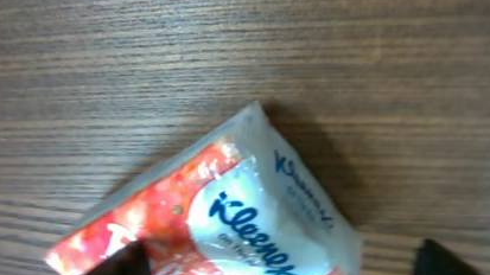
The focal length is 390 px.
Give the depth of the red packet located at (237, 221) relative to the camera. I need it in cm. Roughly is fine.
9 cm
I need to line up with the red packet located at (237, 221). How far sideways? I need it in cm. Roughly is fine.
1 cm to the left
